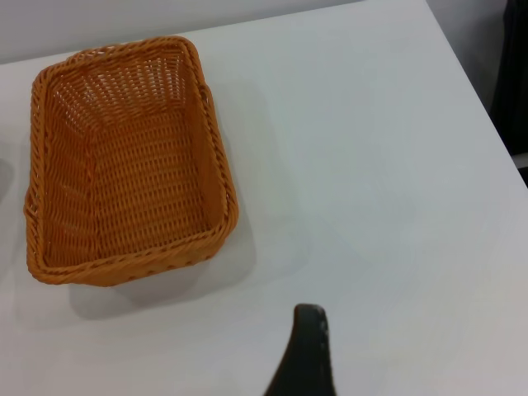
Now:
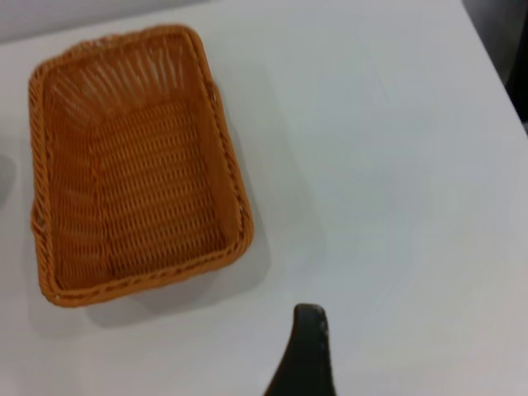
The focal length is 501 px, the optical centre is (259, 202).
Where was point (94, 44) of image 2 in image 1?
[96, 52]
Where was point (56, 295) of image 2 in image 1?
[42, 272]
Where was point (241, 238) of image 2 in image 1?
[226, 221]
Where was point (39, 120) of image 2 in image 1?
[39, 118]
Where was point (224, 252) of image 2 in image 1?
[209, 233]
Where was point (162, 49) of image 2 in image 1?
[161, 58]
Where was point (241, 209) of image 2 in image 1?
[227, 195]
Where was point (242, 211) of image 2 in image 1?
[228, 197]
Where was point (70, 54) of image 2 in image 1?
[73, 60]
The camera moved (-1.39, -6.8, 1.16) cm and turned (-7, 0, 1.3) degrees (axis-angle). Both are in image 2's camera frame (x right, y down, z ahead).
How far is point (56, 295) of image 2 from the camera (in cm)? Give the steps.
In image 1: (42, 272)
Lens distortion: small
Without the rotation = (42, 272) rotated by (7, 0, -1.3) degrees = (45, 215)
Disparity in y = 215 − 295 = -80 px
Pixels from centre = 215 − 202 = 13 px
Depth = (focal length × move down − pixels from centre × move ahead) ÷ disparity = (501 × (-6.8) − 13 × 1.16) ÷ (-80) = (-3406.8 − 15.08) ÷ (-80) = -3421.88 ÷ (-80) = 42.8 cm
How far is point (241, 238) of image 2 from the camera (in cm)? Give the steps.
In image 1: (226, 221)
Lens distortion: small
Without the rotation = (226, 221) rotated by (7, 0, -1.3) degrees = (226, 160)
Disparity in y = 160 − 238 = -78 px
Pixels from centre = 160 − 202 = -42 px
Depth = (focal length × move down − pixels from centre × move ahead) ÷ disparity = (501 × (-6.8) − (-42) × 1.16) ÷ (-78) = (-3406.8 − (-48.72)) ÷ (-78) = -3358.08 ÷ (-78) = 43.1 cm
